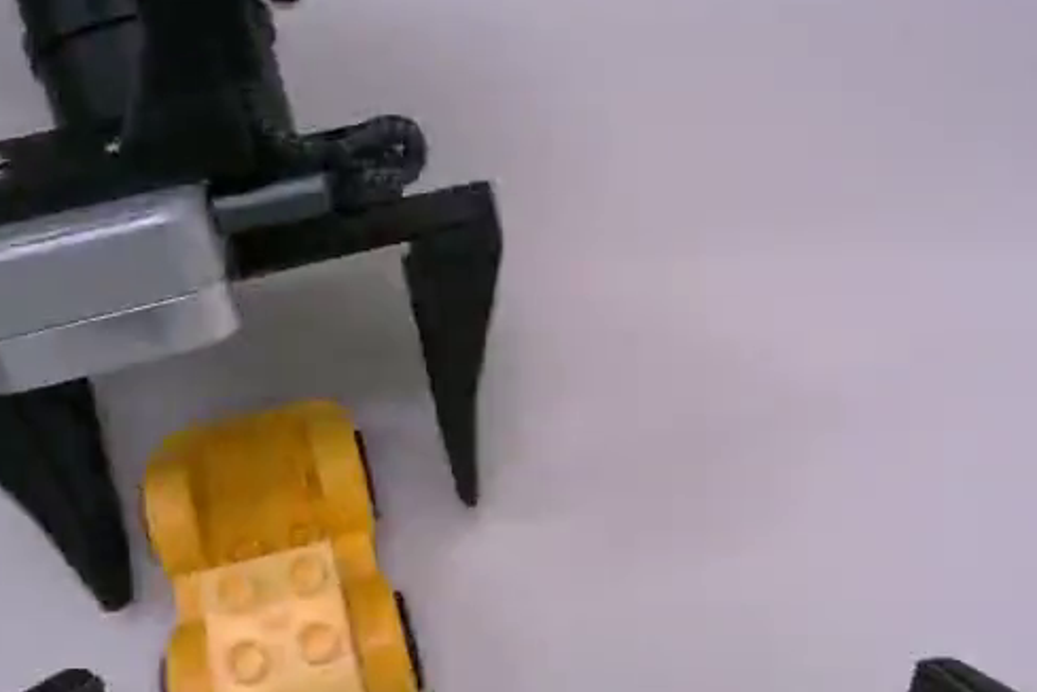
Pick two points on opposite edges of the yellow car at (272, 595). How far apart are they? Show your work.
Real size ~ 5.0 cm
Edges: (178, 619), (376, 569)
Size in pixels = sqrt((376 - 178)**2 + (619 - 569)**2) = 204 px
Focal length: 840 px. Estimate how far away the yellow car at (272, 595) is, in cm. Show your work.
Depth = focal length * real size / size in pixels = 840 * 5.0 / 204 = 20.6 cm
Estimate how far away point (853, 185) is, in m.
0.322
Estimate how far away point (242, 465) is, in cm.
22.2
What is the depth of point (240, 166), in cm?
16.4
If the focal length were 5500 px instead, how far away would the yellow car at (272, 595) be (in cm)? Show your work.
Depth = focal length * real size / size in pixels = 5500 * 5.0 / 204 = 134.8 cm
